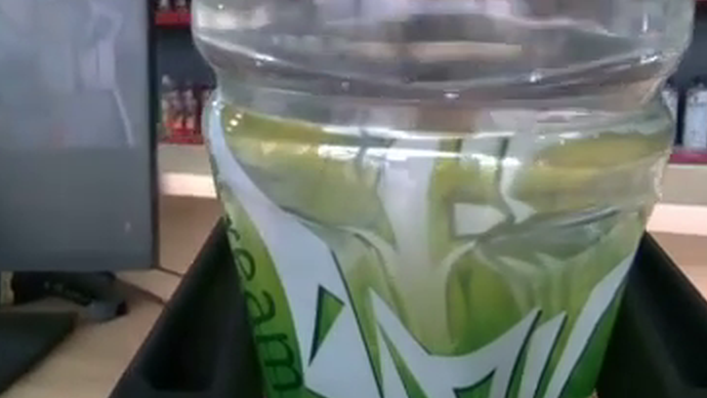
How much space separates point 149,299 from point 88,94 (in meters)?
0.260

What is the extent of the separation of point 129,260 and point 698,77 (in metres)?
1.710

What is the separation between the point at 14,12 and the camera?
53.1 centimetres

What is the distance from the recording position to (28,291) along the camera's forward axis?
2.278 ft

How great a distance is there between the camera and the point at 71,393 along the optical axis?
548mm

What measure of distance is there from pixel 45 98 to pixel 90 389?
0.812 ft

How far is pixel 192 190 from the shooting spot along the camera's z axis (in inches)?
21.39

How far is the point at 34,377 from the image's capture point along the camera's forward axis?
57.5 centimetres

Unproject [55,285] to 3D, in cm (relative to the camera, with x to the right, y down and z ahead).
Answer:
(-32.1, 9.5, 70.0)

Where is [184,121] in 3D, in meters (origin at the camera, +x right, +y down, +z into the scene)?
(-0.493, -0.224, 1.906)

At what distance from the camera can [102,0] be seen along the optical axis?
52.1 centimetres

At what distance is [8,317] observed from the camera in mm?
665

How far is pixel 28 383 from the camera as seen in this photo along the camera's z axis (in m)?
0.565
